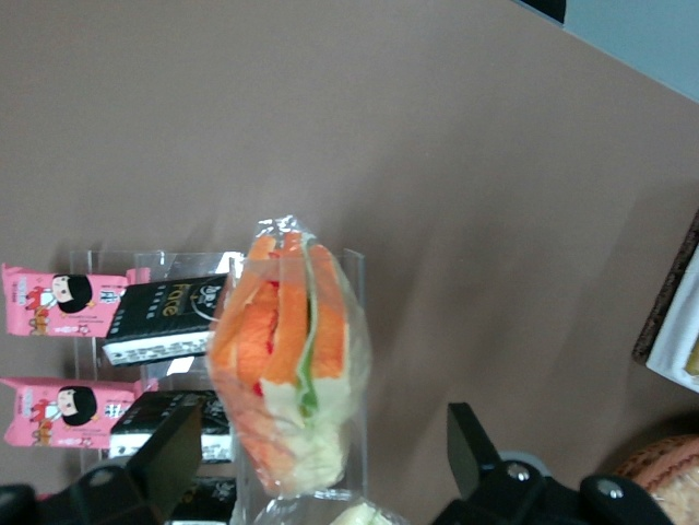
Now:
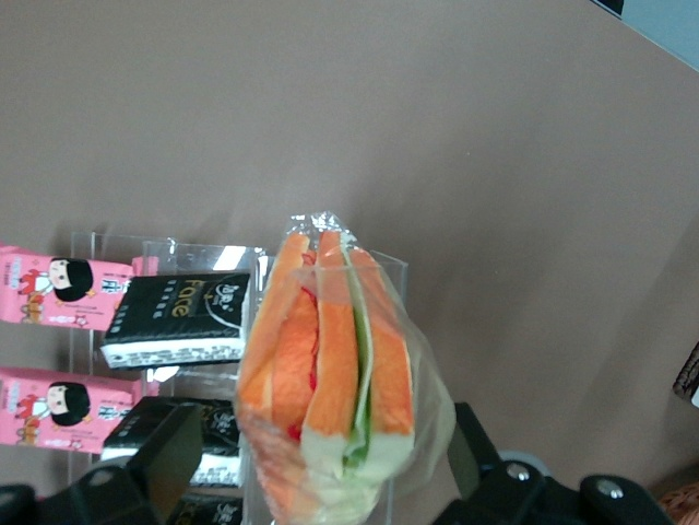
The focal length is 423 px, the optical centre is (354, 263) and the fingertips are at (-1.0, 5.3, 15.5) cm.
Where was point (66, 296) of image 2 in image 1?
[68, 309]
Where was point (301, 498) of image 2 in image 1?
[275, 450]
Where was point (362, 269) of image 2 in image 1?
[316, 261]
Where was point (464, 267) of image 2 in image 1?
[432, 258]
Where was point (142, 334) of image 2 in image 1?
[138, 332]
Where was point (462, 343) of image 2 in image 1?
[436, 329]
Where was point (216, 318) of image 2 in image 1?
[201, 315]
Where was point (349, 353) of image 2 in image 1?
[300, 325]
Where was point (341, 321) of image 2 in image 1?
[296, 302]
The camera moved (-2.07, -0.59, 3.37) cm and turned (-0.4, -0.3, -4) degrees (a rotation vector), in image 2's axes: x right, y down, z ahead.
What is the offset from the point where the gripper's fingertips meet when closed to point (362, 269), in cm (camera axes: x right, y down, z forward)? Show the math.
In image 1: (316, 261)
Lens distortion: small
With the camera's turn undone = (316, 261) rotated by (0.4, 0.3, 4) degrees = (319, 255)
Parallax in x = 319 − 362 = -43 px
Pixels from centre = 319 − 354 = -35 px
Depth = (focal length × move right − pixels from centre × move ahead) ÷ parallax = (423 × (-2.07) − (-35) × 3.37) ÷ (-43) = (-875.61 − (-117.95)) ÷ (-43) = -757.66 ÷ (-43) = 17.6 cm
Right of the camera = (x − centre x) × depth ÷ focal length = (362 − 354) × 17.6 ÷ 423 = 0.3 cm
Down from the camera = (y − centre y) × depth ÷ focal length = (269 − 263) × 17.6 ÷ 423 = 0.2 cm
From the fingertips = (right, down, depth) − fingertips = (0.3, 0.2, 17.6) − (-1.0, 5.3, 15.5) = (1.3, -5.1, 2.1) cm
Between the fingers? no
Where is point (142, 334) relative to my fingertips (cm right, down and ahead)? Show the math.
In image 1: (138, 332)
Lens distortion: small
With the camera's turn undone = (138, 332) rotated by (0.4, 0.3, 4) degrees = (137, 314)
Parallax in y = 314 − 334 = -20 px
Pixels from centre = 314 − 263 = 51 px
Depth = (focal length × move down − pixels from centre × move ahead) ÷ parallax = (423 × (-0.59) − 51 × 3.37) ÷ (-20) = (-249.57 − 171.87) ÷ (-20) = -421.44 ÷ (-20) = 21.1 cm
Right of the camera = (x − centre x) × depth ÷ focal length = (142 − 354) × 21.1 ÷ 423 = -10.6 cm
Down from the camera = (y − centre y) × depth ÷ focal length = (334 − 263) × 21.1 ÷ 423 = 3.5 cm
From the fingertips = (right, down, depth) − fingertips = (-10.6, 3.5, 21.1) − (-1.0, 5.3, 15.5) = (-9.6, -1.8, 5.6) cm
Between the fingers? no
